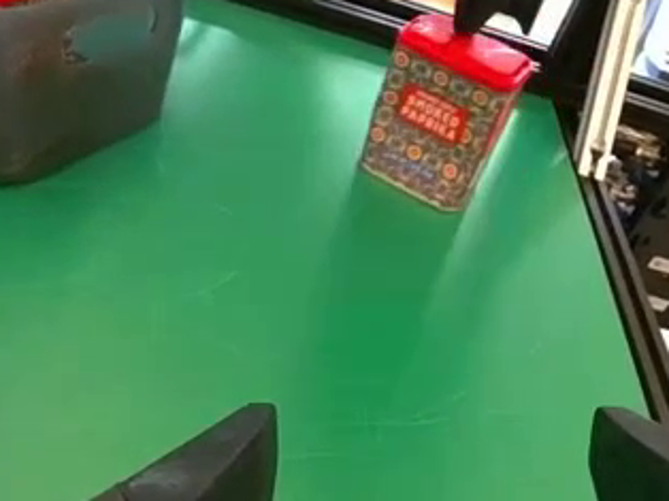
Question: Planning a pinch grasp: is the red box at (459,75) narrower than the 0.08m finger gap?
Answer: yes

